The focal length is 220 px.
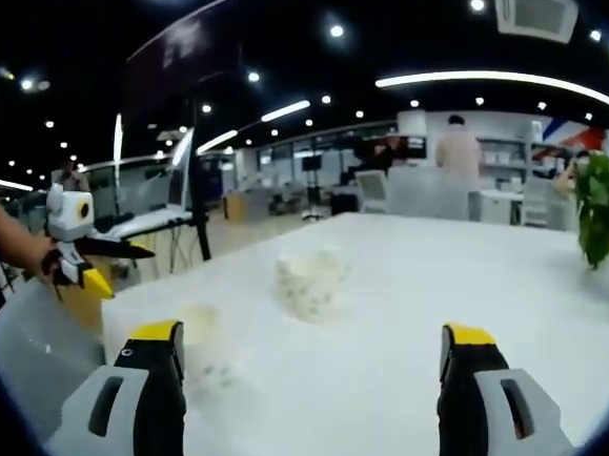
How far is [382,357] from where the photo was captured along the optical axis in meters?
0.23

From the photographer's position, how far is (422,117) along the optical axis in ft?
13.61

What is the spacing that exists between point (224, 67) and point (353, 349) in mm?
682

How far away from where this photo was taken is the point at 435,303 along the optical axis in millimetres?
321

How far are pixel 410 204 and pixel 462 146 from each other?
1411 millimetres

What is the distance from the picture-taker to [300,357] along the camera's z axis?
24.9 centimetres

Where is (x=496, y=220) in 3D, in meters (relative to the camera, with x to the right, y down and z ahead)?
(2.202, -0.092, 1.851)

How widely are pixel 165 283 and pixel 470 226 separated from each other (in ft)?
3.67

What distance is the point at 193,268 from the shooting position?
576mm

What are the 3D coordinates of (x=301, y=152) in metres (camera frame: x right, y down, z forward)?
(-0.086, -1.949, 5.564)

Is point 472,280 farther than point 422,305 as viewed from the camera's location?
Yes

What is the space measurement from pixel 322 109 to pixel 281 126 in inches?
45.96

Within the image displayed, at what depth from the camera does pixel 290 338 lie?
0.29m

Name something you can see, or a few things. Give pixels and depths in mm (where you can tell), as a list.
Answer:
- lone cup (200, 331)
- person (457, 159): 1768 mm

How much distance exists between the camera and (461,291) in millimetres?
337

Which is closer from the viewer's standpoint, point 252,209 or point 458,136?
point 458,136

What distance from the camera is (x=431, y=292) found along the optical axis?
1.170 feet

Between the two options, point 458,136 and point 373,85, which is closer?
point 458,136
